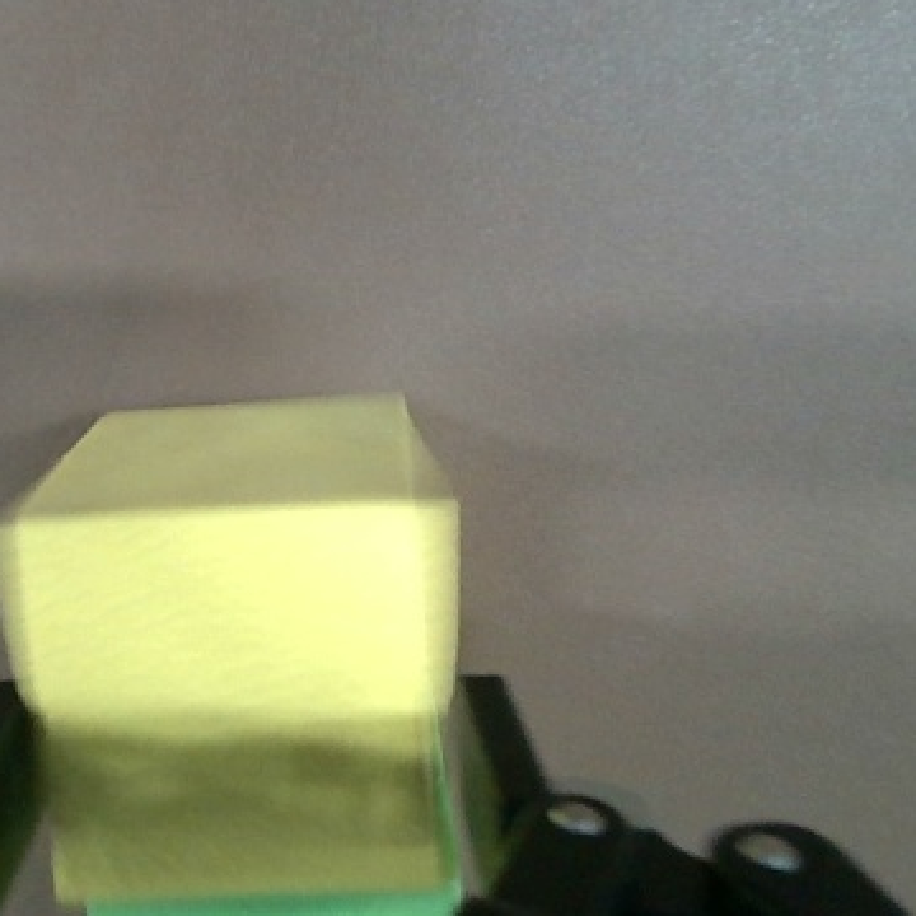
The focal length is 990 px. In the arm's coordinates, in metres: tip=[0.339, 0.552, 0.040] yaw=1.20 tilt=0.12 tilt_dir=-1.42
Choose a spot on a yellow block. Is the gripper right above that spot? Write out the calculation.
Yellow block: at (235, 601)
Going straight down, the gripper lands at: (252, 710)
Offset right in the picture: about 0.003 m
Offset up in the picture: about 0.031 m
Picture right, in the arm's axes = (cos(yaw), sin(yaw)) = (cos(1.20), sin(1.20)) = (0.362, 0.932)
Picture up, in the arm's axes = (-sin(yaw), cos(yaw)) = (-0.932, 0.362)
Move = offset right * picture right + offset up * picture up = 0.003 * (0.362, 0.932) + 0.031 * (-0.932, 0.362) = (-0.028, 0.014) m
Goal = tip + move = (0.339, 0.552) + (-0.028, 0.014) = (0.311, 0.566) m
Distance to move = sqrt((-0.028)^2 + 0.014^2) = 0.031 m
Lined up (within 0.02 m)? 0.031 >= 0.02, so no
